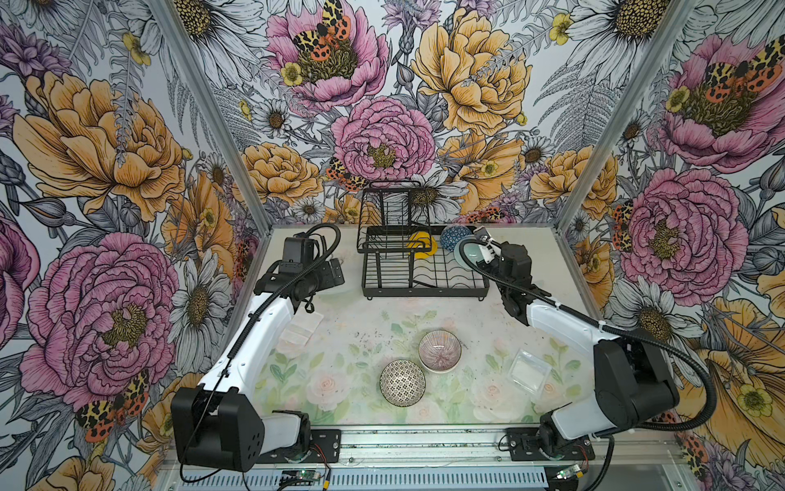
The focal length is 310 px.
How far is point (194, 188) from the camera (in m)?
0.85
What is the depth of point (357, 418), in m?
0.80
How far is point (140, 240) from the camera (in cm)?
67.6
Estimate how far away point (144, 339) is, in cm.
68.5
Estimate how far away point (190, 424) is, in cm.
40.4
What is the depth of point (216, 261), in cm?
94.9
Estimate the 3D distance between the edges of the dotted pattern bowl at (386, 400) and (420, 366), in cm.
12.2
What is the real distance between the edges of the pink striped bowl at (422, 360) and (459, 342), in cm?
11.4
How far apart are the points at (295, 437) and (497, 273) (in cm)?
57.2
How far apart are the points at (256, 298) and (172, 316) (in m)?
0.40
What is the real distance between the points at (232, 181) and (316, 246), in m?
0.58
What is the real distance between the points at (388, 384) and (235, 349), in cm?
47.2
